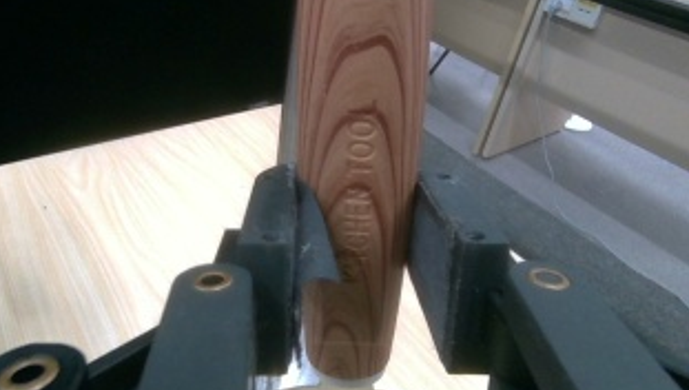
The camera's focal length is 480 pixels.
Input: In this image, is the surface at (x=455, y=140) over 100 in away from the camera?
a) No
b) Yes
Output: a) No
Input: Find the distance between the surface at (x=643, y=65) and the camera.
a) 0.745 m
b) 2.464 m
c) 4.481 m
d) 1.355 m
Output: d) 1.355 m
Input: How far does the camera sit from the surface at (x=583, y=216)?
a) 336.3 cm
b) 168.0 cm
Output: b) 168.0 cm
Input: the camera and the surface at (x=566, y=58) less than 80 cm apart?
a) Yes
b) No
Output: b) No
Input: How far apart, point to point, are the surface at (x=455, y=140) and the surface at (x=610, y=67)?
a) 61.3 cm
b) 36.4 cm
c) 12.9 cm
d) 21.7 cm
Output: a) 61.3 cm
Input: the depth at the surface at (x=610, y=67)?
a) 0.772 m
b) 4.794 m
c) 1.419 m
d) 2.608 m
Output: c) 1.419 m
